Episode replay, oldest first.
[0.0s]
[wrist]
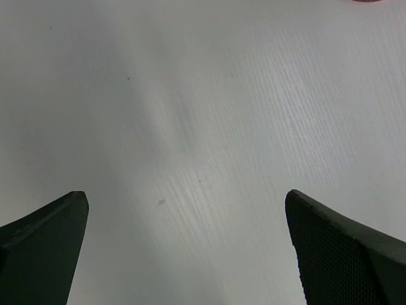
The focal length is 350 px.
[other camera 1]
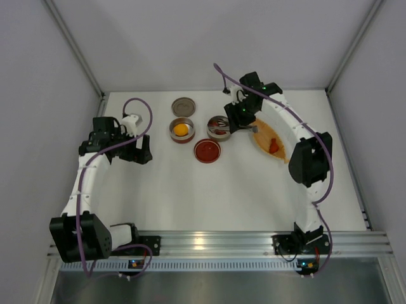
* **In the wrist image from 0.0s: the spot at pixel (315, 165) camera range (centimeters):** 32.1
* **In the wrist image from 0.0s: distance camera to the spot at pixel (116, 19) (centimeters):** 26.7
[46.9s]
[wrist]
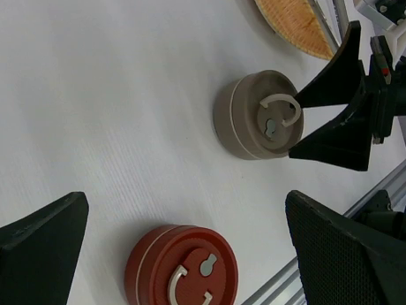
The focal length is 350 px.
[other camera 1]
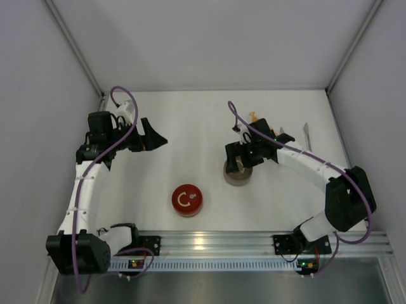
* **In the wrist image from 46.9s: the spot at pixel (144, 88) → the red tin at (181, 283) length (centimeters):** 22.2
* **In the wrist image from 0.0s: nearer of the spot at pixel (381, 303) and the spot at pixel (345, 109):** spot at pixel (381, 303)
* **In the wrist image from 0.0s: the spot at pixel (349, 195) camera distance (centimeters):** 33.2
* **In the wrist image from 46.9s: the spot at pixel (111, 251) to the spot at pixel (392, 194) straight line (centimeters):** 63.1
